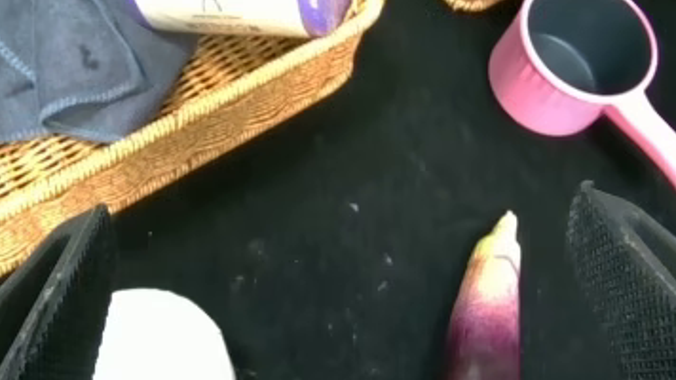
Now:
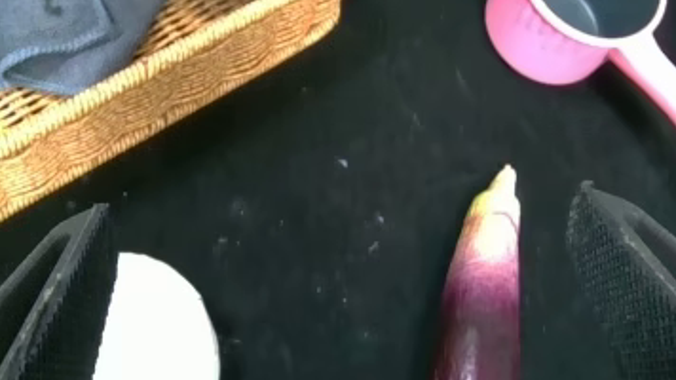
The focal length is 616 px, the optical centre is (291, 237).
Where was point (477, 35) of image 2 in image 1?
[481, 90]
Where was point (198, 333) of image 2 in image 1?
[216, 365]
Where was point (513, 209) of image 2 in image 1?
[514, 253]
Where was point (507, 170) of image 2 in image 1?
[509, 215]
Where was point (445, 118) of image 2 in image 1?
[450, 167]
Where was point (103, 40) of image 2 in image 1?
[135, 92]
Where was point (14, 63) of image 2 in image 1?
[53, 112]
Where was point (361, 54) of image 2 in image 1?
[372, 105]
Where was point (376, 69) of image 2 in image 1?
[386, 120]
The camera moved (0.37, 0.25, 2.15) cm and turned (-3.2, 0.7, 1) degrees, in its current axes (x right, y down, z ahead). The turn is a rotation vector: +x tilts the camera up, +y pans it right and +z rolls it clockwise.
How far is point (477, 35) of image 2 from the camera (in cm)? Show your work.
Match in image 1: (481, 90)
Lens distortion: small
With the camera's turn undone = (481, 90) rotated by (3.2, -0.7, -1) degrees = (473, 50)
Disparity in y = 50 − 35 = 15 px
Pixels from centre = 50 − 237 = -187 px
Depth = (focal length × move down − pixels from centre × move ahead) / disparity = (616 × 0.25 − (-187) × 2.15) / 15 = (154 − (-402.05)) / 15 = 556.05 / 15 = 37.1 cm
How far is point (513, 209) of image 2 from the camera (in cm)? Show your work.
Match in image 1: (514, 253)
Lens distortion: small
With the camera's turn undone = (514, 253) rotated by (3.2, -0.7, -1) degrees = (506, 215)
Disparity in x = 506 − 513 = -7 px, too small to triangulate
Depth by eye ≈ 31.9 cm
